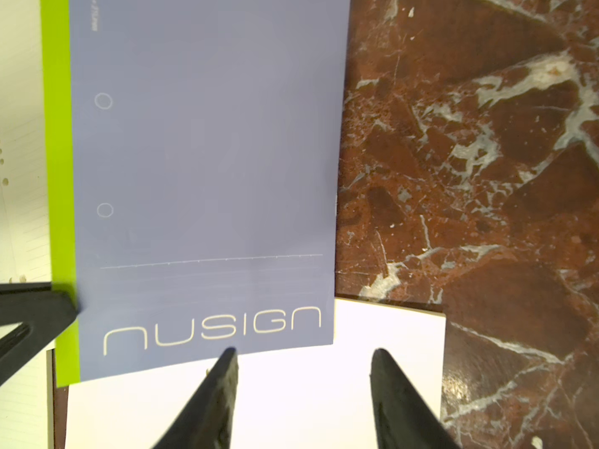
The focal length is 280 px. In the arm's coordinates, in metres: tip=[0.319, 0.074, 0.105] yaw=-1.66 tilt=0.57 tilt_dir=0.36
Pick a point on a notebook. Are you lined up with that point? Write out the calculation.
Notebook: at (196, 37)
Spot straight below the gripper: (345, 285)
Error right in the image ≈ -0.065 m
Error up in the image ≈ 0.127 m
Image right, in the arm's axes = (cos(yaw), sin(yaw)) = (cos(-1.66), sin(-1.66)) = (-0.089, -0.996)
Image up, in the arm's axes = (-sin(yaw), cos(yaw)) = (0.996, -0.089)
Move = error right × image right + error up × image up = -0.065 × (-0.089, -0.996) + 0.127 × (0.996, -0.089) = (0.132, 0.053) m
Target = tip + move = (0.319, 0.074) + (0.132, 0.053) = (0.451, 0.127) m
Length of the move = √(0.132² + 0.053²) = 0.142 m
Lined up (within 0.02 m)? 0.142 ≥ 0.02, so no
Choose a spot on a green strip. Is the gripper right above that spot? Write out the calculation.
Green strip: at (49, 7)
Spot straight below the gripper: (345, 285)
Error right in the image ≈ -0.110 m
Error up in the image ≈ 0.126 m
Image right, in the arm's axes = (cos(yaw), sin(yaw)) = (cos(-1.66), sin(-1.66)) = (-0.089, -0.996)
Image up, in the arm's axes = (-sin(yaw), cos(yaw)) = (0.996, -0.089)
Move = error right × image right + error up × image up = -0.110 × (-0.089, -0.996) + 0.126 × (0.996, -0.089) = (0.135, 0.098) m
Target = tip + move = (0.319, 0.074) + (0.135, 0.098) = (0.454, 0.172) m
Length of the move = √(0.135² + 0.098²) = 0.167 m
Lined up (within 0.02 m)? 0.167 ≥ 0.02, so no
